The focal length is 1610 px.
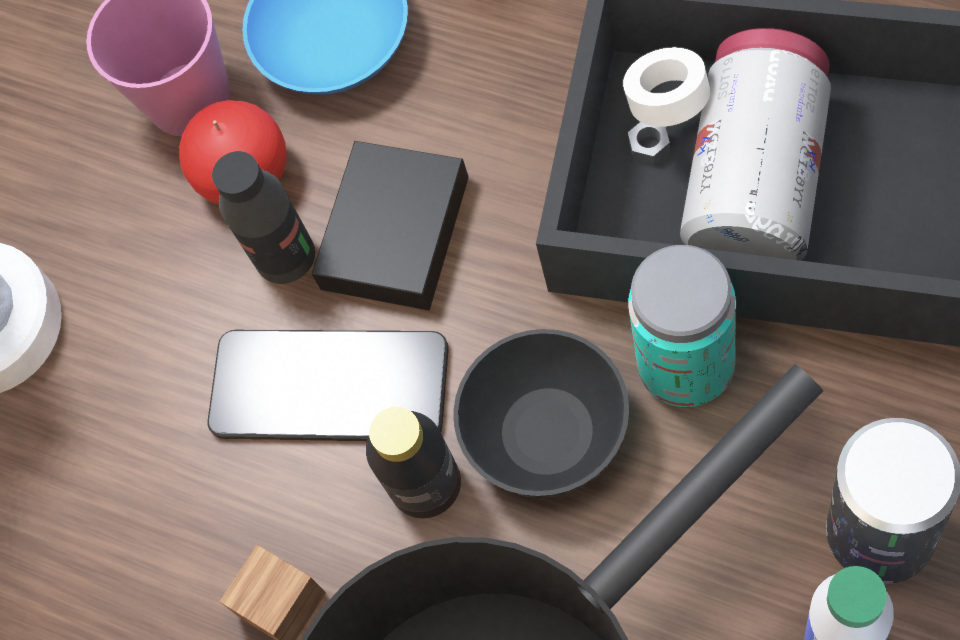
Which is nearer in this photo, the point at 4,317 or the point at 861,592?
the point at 861,592

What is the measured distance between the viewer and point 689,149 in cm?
110.4

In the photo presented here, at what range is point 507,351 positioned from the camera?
3.387 feet

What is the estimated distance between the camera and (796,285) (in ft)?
3.250

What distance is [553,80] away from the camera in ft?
3.755

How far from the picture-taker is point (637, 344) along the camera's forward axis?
97.8 centimetres

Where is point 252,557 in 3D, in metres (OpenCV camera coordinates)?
(-0.140, 0.147, 0.995)

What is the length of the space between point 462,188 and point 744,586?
0.332 metres

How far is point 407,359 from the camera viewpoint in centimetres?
106.8

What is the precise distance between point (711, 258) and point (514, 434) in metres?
0.187

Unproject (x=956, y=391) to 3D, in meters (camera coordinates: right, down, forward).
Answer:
(0.300, 0.045, 1.014)

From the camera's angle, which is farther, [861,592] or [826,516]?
[826,516]

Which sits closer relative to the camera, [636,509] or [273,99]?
[636,509]

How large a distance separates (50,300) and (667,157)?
43.4 cm

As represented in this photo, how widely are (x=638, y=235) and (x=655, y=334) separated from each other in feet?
0.529

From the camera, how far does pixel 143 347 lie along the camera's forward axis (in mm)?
1108

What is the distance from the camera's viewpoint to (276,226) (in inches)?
41.08

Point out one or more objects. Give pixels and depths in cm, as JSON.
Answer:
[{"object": "can", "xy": [892, 498], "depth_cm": 87.1}]
